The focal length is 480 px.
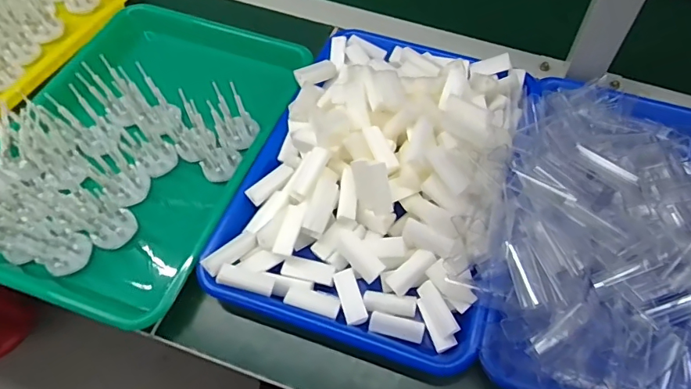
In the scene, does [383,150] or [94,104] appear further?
[94,104]

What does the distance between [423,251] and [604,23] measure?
0.965 ft

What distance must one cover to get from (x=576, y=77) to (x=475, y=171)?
204mm

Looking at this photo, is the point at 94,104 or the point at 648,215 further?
the point at 94,104

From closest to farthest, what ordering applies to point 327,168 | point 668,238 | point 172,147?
point 668,238
point 327,168
point 172,147

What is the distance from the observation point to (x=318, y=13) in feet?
2.047

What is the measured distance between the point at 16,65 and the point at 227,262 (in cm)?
36.1

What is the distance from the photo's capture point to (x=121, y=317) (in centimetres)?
43.0

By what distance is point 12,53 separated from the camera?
584mm

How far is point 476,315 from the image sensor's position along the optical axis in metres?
0.386

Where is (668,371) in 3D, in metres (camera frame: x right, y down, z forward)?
(0.269, 0.148, 0.375)

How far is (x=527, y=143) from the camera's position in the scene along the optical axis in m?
0.417

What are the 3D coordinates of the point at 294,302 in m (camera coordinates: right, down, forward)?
(-0.040, 0.089, 0.417)

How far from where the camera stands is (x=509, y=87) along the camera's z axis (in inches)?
18.34

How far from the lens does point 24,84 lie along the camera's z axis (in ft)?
1.878

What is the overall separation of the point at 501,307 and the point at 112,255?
1.162 feet

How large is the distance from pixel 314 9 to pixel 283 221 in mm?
324

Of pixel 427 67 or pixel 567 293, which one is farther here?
pixel 427 67

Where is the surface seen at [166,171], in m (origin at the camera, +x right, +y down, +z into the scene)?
(-0.174, -0.024, 0.506)

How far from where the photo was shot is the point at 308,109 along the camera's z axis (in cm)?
46.8

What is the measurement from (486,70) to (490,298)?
0.838 ft

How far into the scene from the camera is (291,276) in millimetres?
434

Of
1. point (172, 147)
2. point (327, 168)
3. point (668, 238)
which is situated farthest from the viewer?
point (172, 147)
